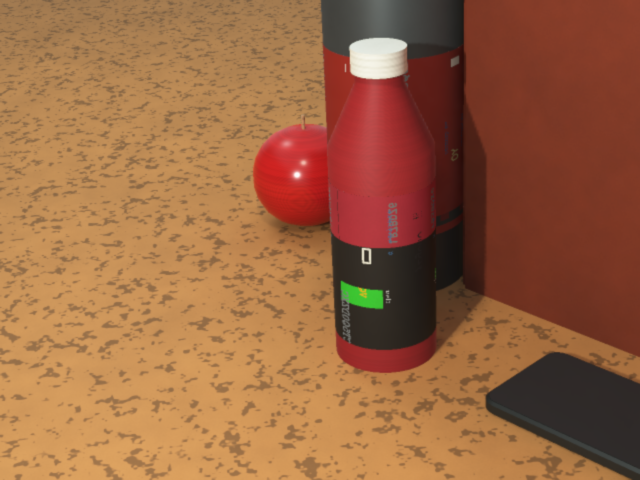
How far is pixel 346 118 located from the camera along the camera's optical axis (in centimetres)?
63.9

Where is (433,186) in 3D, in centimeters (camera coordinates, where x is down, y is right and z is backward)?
(-2.9, 6.2, -65.5)

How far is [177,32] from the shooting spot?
53.11 inches

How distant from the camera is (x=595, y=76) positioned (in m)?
0.644

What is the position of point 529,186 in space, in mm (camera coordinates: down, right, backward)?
(-31, 122, -703)

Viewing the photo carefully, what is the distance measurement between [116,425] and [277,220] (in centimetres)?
26.8

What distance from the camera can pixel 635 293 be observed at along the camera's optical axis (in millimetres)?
673

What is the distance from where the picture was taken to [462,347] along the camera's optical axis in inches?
27.76

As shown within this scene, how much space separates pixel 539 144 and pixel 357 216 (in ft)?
0.394

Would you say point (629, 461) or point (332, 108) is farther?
point (332, 108)

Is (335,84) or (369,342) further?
(335,84)

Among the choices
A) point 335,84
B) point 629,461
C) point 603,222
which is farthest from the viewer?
point 335,84

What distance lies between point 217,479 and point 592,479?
0.603ft

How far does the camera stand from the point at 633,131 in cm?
63.8

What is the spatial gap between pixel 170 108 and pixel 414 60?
1.506ft

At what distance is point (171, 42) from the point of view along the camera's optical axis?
131.4 centimetres

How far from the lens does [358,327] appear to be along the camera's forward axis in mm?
677

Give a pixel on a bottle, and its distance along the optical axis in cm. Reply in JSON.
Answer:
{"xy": [382, 217], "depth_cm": 64.2}
